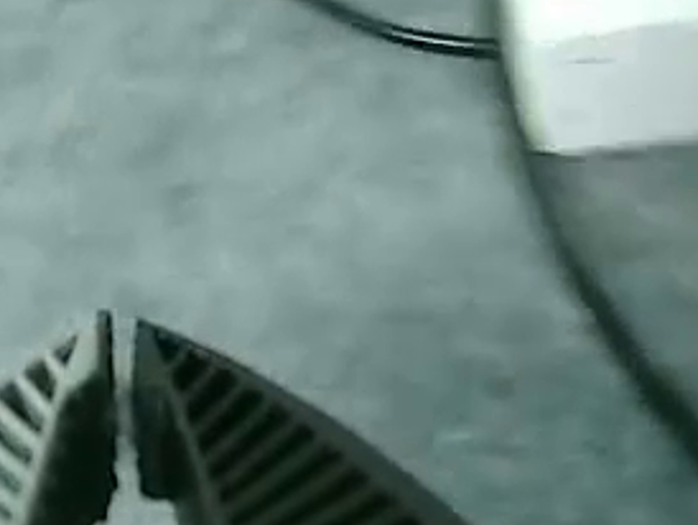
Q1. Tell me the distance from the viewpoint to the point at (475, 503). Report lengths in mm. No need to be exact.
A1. 175

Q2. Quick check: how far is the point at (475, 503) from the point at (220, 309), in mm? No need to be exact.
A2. 48

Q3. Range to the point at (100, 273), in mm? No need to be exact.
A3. 192

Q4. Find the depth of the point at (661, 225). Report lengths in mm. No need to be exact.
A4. 185

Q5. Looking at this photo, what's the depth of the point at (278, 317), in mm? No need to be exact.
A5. 187

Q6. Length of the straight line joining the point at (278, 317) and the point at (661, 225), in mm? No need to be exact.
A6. 60

